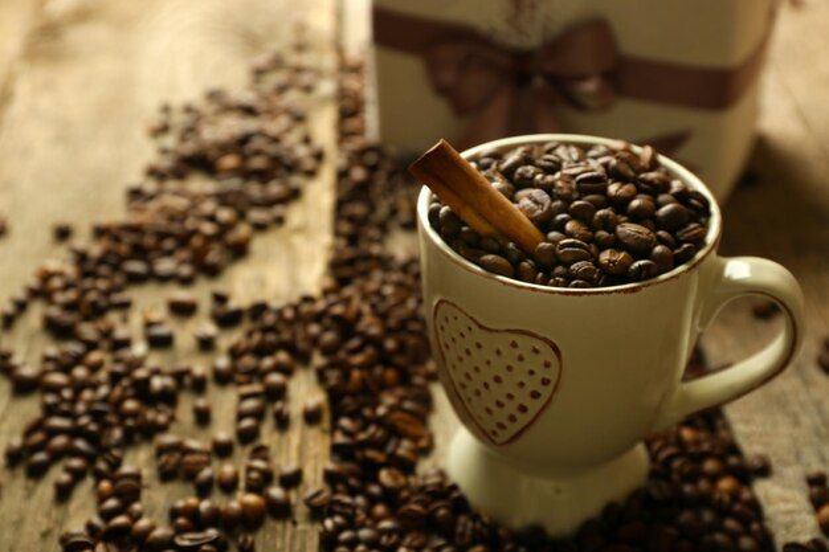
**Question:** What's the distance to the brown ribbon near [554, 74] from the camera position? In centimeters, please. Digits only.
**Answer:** 68.9

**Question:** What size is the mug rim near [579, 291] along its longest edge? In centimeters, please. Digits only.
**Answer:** 9.2

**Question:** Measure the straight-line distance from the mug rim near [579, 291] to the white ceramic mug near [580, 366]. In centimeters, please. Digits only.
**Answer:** 2.7

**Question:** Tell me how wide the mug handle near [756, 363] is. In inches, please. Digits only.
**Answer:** 1.2

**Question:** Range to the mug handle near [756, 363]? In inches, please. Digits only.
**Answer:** 21.1

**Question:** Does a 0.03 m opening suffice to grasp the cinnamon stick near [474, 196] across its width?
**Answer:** yes

